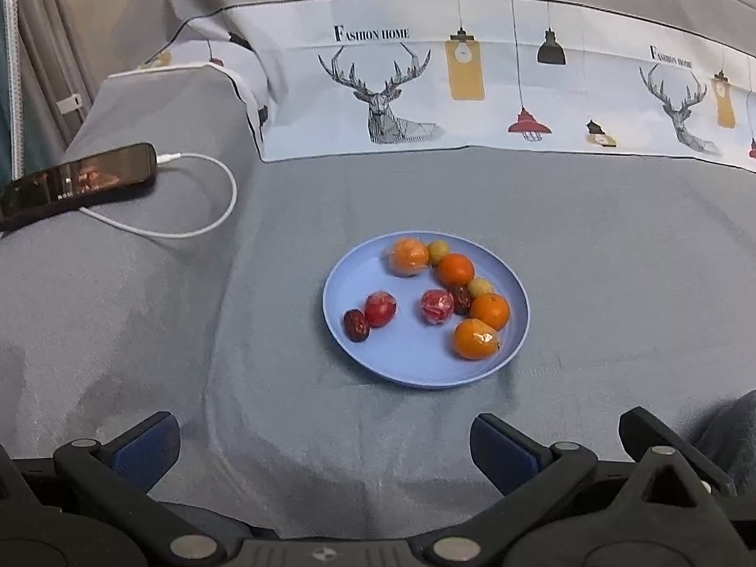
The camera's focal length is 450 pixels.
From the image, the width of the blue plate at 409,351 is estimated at 0.199 m.
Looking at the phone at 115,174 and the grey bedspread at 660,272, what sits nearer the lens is the phone.
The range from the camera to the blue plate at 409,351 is 0.402 m.
